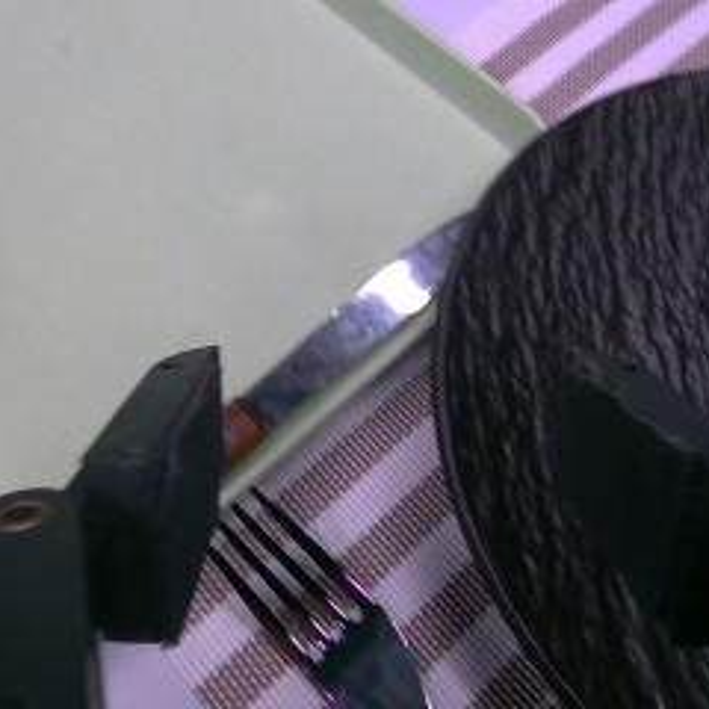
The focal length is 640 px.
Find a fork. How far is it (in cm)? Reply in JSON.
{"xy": [329, 627], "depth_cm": 15.5}
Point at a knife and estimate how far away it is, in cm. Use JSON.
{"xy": [391, 299], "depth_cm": 18.2}
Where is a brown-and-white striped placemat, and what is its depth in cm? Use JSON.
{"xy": [568, 51], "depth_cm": 22.8}
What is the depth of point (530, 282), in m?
0.17
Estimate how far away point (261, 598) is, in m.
0.16
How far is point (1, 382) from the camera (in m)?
0.18
